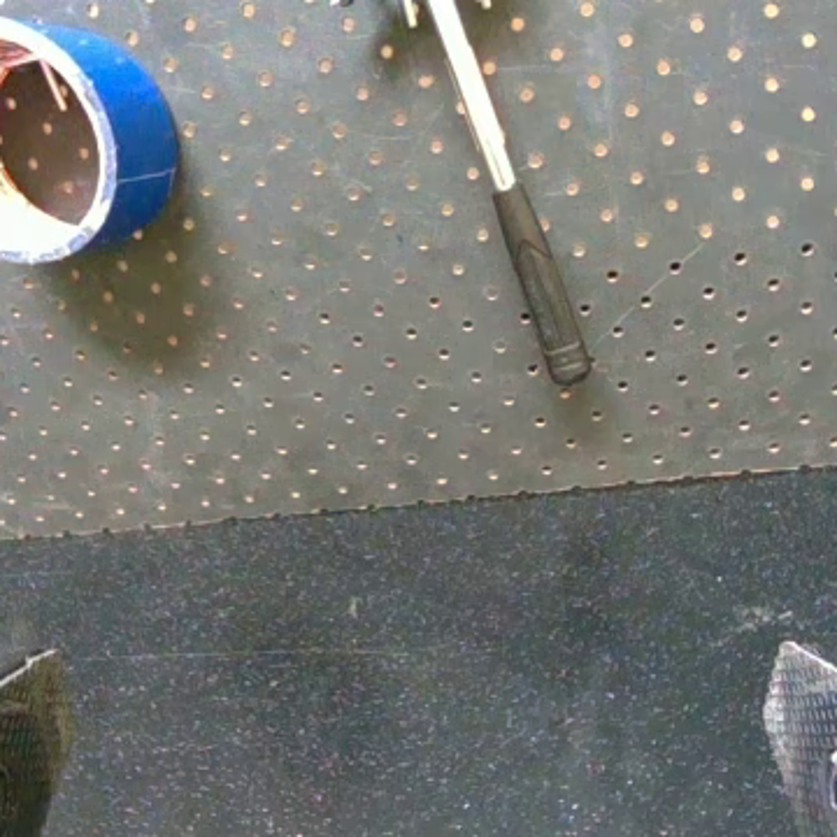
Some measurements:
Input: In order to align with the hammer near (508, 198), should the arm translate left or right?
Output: Right
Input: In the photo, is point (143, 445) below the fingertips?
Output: No
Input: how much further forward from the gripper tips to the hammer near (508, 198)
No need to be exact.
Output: Approx. 24 cm
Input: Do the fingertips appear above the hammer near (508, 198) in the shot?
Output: No
